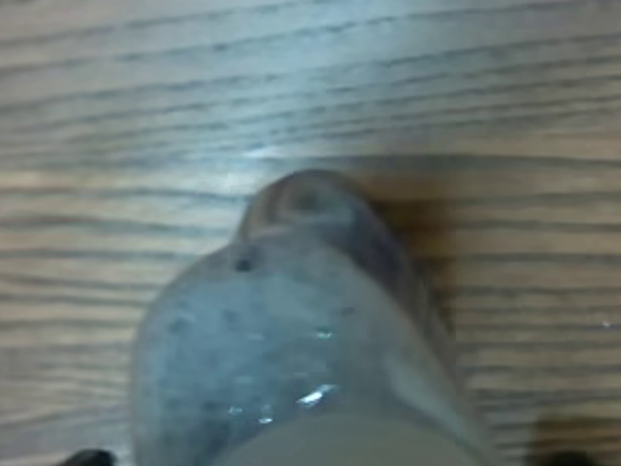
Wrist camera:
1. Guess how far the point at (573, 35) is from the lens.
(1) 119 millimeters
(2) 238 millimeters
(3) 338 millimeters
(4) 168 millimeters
4
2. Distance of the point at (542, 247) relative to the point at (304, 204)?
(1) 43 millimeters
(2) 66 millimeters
2
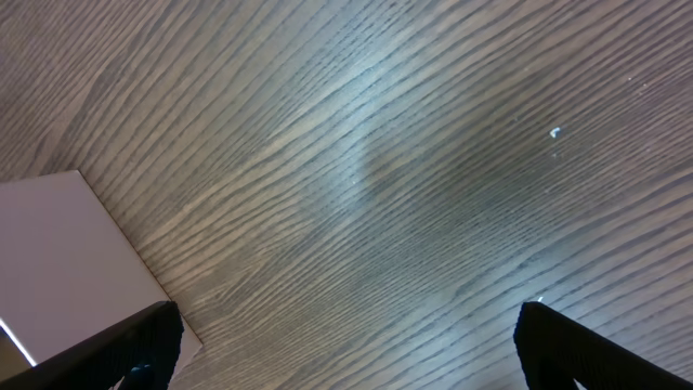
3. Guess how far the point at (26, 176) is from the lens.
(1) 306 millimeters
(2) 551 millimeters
1
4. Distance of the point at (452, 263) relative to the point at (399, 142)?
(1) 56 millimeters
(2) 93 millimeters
2
